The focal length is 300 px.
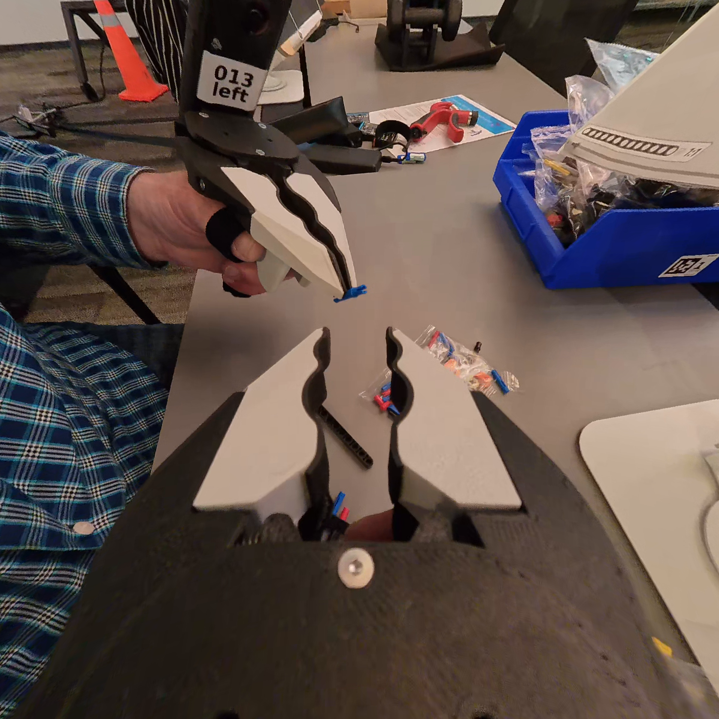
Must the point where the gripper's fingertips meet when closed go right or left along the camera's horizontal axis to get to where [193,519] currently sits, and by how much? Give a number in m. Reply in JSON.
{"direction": "left", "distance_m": 0.033}

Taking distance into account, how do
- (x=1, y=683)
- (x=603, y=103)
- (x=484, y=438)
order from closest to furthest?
(x=484, y=438) → (x=1, y=683) → (x=603, y=103)

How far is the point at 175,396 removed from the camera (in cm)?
28.2

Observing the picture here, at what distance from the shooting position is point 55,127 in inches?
88.83

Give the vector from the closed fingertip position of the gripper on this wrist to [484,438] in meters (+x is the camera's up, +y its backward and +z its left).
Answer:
(-0.035, 0.074, -0.032)

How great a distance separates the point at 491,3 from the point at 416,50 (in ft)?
14.287

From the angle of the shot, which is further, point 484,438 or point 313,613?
point 484,438

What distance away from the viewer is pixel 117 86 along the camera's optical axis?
2720mm

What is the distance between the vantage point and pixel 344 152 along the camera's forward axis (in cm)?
52.6

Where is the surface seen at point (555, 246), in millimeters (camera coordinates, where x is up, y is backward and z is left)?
(115, -308, -200)

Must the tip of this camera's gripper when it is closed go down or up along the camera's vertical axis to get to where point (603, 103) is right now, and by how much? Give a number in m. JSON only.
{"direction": "up", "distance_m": 0.232}

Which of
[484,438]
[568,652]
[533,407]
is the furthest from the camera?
[533,407]

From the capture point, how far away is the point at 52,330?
0.326 meters

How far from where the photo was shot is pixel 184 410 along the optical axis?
0.274 metres

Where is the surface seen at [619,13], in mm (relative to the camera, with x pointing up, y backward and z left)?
(774, -675, -583)

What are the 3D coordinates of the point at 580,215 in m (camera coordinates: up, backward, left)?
(0.154, -0.323, -0.236)

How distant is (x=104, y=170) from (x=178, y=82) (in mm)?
1997

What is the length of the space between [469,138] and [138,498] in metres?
0.742

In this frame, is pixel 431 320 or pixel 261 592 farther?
pixel 431 320

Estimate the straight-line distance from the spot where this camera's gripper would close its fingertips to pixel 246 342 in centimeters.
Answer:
20.0

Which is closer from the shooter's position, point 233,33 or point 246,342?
point 233,33

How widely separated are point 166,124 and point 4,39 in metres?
2.956

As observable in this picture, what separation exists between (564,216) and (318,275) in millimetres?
335

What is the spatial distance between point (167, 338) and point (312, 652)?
39.5 centimetres

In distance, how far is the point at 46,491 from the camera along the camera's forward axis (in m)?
0.167

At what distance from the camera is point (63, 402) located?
20.3 centimetres

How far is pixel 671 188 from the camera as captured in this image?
0.258m
